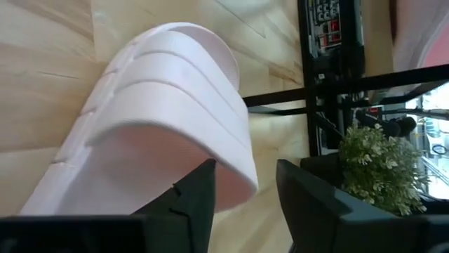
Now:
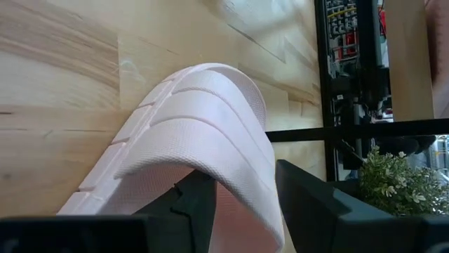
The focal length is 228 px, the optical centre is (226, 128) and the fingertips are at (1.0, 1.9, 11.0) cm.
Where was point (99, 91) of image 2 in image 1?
[74, 39]
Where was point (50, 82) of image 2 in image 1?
[22, 23]
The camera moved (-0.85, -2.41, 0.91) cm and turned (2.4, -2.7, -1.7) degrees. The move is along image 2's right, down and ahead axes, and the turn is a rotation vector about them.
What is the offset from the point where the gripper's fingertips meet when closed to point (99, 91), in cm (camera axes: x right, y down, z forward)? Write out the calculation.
Match in image 1: (74, 39)
Lens distortion: small
Corrected for the turn = (74, 39) rotated by (-2.4, 2.7, 1.7) degrees = (94, 48)
Disparity in y = 48 - 91 = -43 px
Pixels from centre = 48 - 128 = -80 px
Depth = (focal length * move down - pixels from centre * move ahead) / disparity = (228 * (-2.41) - (-80) * 0.91) / (-43) = (-549.48 - (-72.8)) / (-43) = -476.68 / (-43) = 11.1 cm
Right of the camera = (x - centre x) * depth / focal length = (99 - 226) * 11.1 / 228 = -6.2 cm
Down from the camera = (y - centre y) * depth / focal length = (91 - 128) * 11.1 / 228 = -1.8 cm
Offset = (right, down, depth) - fingertips = (-6.2, -1.8, 11.1) - (1.0, 1.9, 11.0) = (-7.2, -3.7, 0.1) cm
Would the fingertips close on that exact spot? no
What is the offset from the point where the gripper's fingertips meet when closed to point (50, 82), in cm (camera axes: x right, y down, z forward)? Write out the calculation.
Match in image 1: (22, 23)
Lens distortion: small
Corrected for the turn = (22, 23) rotated by (-2.4, 2.7, 1.7) degrees = (47, 33)
Disparity in y = 33 - 82 = -49 px
Pixels from centre = 33 - 128 = -95 px
Depth = (focal length * move down - pixels from centre * move ahead) / disparity = (228 * (-2.41) - (-95) * 0.91) / (-49) = (-549.48 - (-86.45)) / (-49) = -463.03 / (-49) = 9.4 cm
Right of the camera = (x - centre x) * depth / focal length = (50 - 226) * 9.4 / 228 = -7.3 cm
Down from the camera = (y - centre y) * depth / focal length = (82 - 128) * 9.4 / 228 = -1.9 cm
Offset = (right, down, depth) - fingertips = (-7.3, -1.9, 9.4) - (1.0, 1.9, 11.0) = (-8.3, -3.8, -1.6) cm
Would the fingertips close on that exact spot? no
